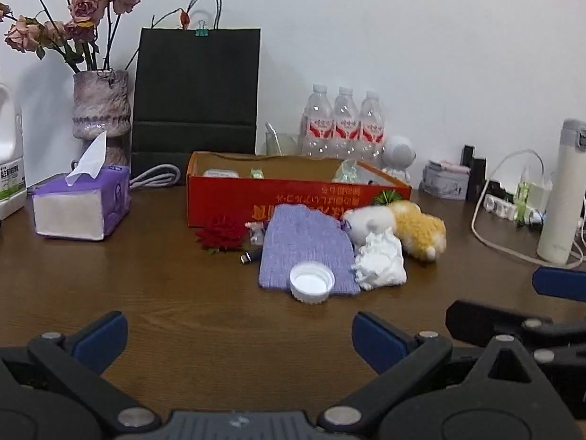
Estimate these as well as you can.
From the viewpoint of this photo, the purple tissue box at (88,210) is 393 mm away.
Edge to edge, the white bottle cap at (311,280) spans 41 mm.
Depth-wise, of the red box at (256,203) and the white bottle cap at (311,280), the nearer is the white bottle cap.
